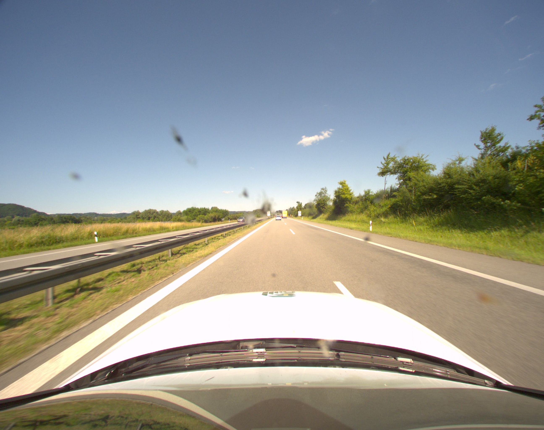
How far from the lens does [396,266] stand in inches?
228

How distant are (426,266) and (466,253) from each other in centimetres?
339

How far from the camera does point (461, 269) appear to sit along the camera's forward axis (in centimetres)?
536

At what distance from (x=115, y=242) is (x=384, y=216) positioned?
25638 mm

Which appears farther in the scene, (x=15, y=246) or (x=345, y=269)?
(x=15, y=246)

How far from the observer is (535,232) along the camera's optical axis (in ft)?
28.7

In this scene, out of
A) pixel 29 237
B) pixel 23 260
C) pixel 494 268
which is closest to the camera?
pixel 494 268

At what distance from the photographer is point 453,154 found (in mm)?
14993

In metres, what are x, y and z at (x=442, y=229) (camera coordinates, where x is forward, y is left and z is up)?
(13.24, -10.85, -1.01)

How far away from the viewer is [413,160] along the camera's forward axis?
77.6ft

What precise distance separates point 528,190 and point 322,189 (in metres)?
47.9

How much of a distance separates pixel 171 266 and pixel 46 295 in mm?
2545

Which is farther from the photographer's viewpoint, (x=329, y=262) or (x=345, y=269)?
(x=329, y=262)

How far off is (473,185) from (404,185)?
12.8m

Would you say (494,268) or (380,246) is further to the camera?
(380,246)

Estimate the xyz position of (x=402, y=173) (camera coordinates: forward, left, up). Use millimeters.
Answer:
(24301, -15163, 4696)

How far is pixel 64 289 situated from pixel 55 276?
142cm

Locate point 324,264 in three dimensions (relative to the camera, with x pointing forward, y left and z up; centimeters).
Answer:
(617, -149, -153)

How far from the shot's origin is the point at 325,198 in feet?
184

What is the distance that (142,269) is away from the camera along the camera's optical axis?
5.81 metres

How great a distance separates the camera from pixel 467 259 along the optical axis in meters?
6.47

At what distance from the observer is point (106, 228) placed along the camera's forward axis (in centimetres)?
2480

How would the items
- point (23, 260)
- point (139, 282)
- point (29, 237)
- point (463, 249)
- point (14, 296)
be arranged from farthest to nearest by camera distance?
point (29, 237) → point (23, 260) → point (463, 249) → point (139, 282) → point (14, 296)
